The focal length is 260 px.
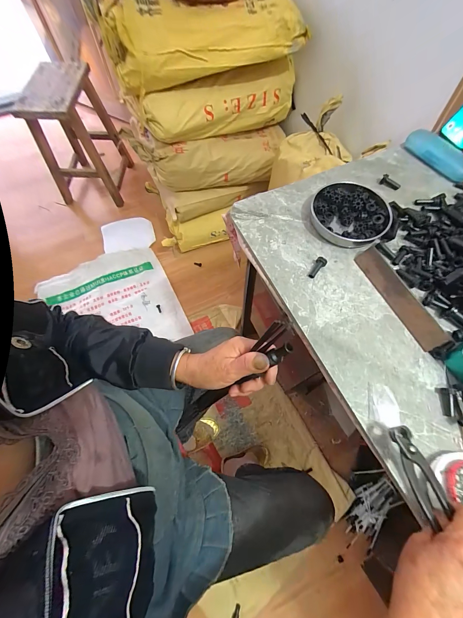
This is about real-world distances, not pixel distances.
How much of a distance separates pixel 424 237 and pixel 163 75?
87.2 centimetres

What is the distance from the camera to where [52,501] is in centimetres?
20.6

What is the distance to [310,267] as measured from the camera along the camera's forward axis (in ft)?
1.495

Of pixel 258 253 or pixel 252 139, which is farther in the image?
pixel 252 139

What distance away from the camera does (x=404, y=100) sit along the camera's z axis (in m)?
0.800

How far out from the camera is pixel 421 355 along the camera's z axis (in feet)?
1.285

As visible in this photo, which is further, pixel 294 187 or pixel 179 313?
pixel 179 313

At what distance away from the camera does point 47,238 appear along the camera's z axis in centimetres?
159.3

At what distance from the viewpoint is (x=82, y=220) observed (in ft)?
5.213

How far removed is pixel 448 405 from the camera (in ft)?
1.180

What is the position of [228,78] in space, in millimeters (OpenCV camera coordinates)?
(-8, -761, 877)

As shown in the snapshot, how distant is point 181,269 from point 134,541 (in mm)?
1262

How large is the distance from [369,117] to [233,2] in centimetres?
54.4

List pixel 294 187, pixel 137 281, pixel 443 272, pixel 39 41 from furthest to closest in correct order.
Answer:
pixel 39 41 > pixel 137 281 > pixel 294 187 > pixel 443 272

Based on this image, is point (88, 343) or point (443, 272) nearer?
point (88, 343)

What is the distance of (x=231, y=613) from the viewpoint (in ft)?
2.783

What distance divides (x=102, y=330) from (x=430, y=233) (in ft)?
1.855

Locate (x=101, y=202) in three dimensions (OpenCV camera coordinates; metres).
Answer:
(-0.795, -0.648, 1.622)

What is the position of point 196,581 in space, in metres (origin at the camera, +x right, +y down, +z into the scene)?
(-0.055, 0.427, 0.412)

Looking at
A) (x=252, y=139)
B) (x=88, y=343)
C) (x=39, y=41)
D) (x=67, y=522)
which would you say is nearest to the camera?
(x=67, y=522)

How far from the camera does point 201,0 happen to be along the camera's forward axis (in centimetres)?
79.9

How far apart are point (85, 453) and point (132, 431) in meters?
0.132

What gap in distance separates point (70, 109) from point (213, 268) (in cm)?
90.8
